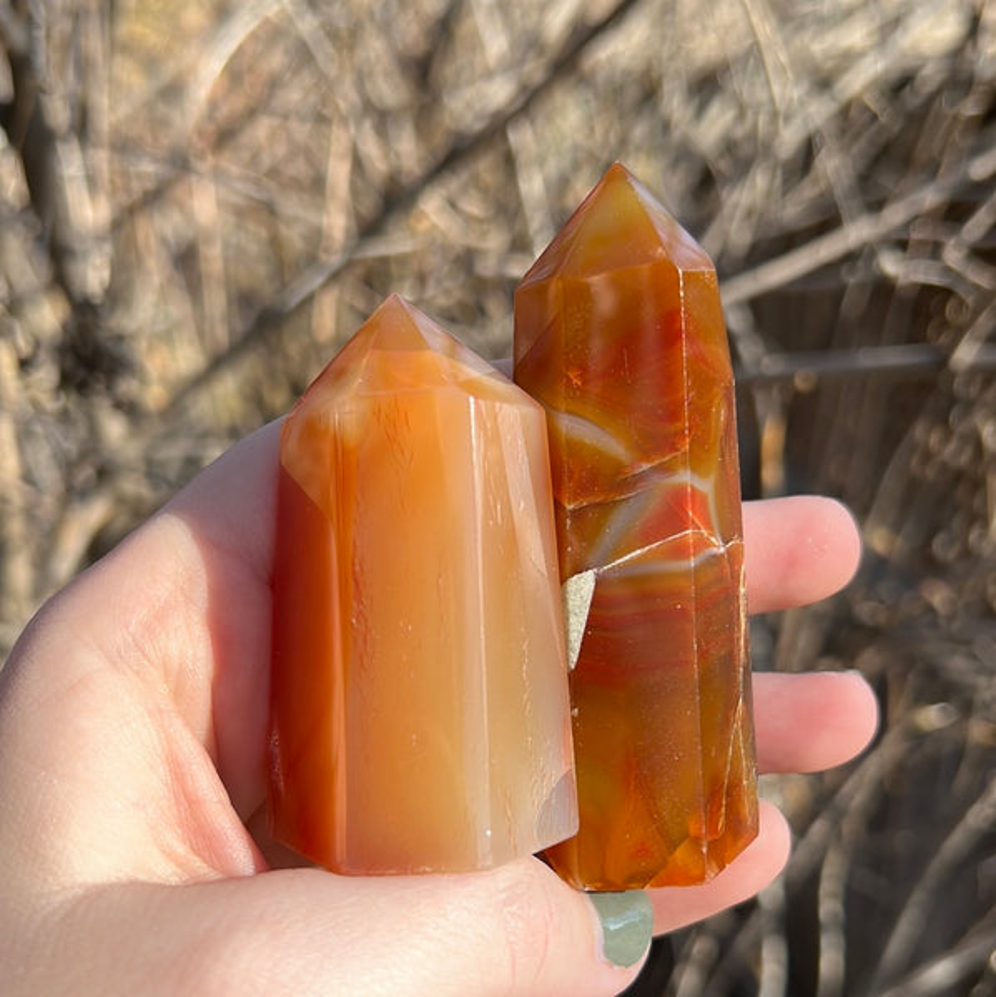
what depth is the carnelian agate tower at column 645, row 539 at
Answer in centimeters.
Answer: 21
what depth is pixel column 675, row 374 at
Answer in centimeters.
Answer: 21
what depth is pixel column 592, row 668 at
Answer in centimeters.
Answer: 22
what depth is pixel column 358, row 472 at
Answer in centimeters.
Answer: 20
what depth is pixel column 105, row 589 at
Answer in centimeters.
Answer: 23
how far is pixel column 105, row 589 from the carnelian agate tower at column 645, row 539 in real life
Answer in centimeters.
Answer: 7
